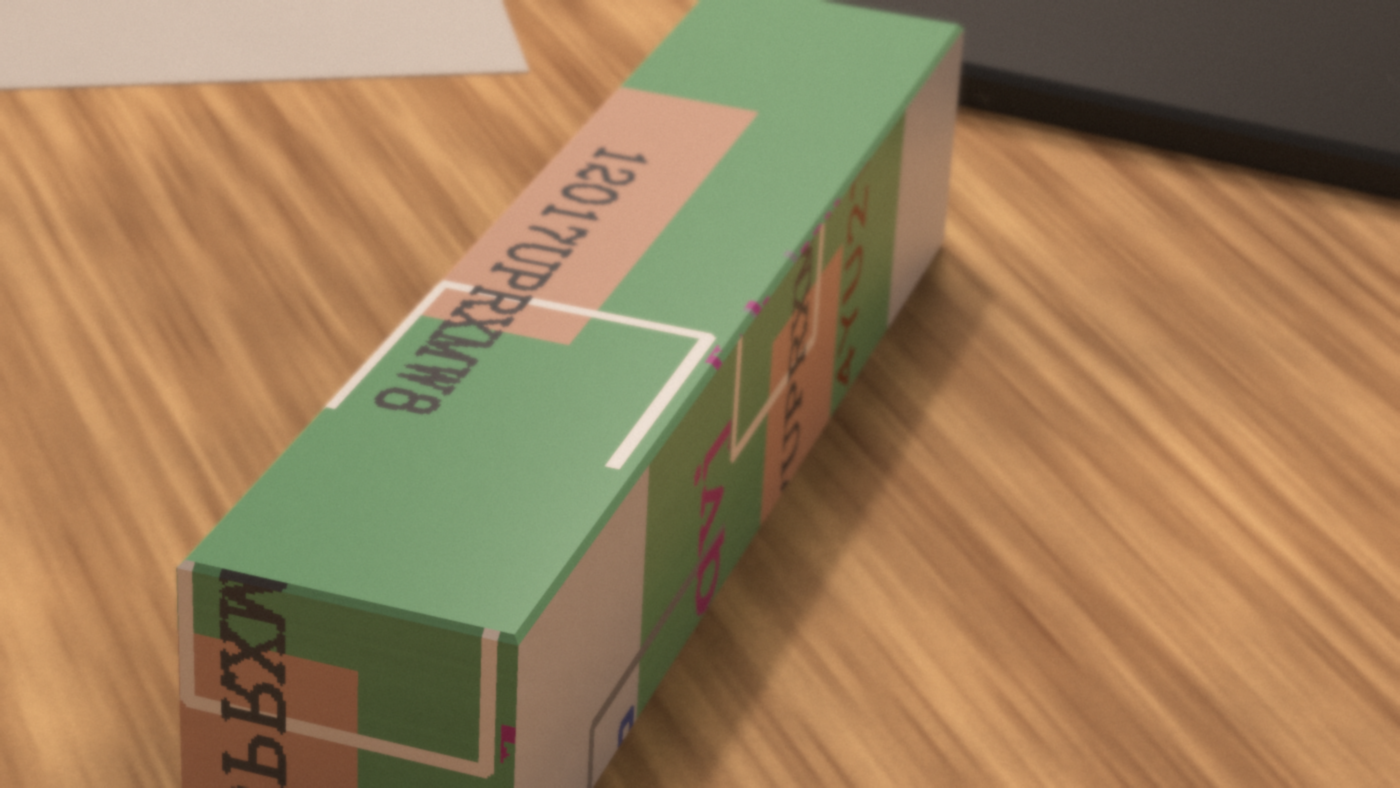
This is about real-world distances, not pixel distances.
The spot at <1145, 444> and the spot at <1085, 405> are 0.013 metres apart.
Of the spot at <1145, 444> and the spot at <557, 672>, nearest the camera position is the spot at <557, 672>.
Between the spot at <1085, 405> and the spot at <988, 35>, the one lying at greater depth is the spot at <988, 35>.
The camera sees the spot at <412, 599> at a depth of 0.388 metres.
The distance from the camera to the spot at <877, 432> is 0.506 metres.
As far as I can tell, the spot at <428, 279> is 0.541 metres from the camera.
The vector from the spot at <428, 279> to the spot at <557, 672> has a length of 0.153 metres.
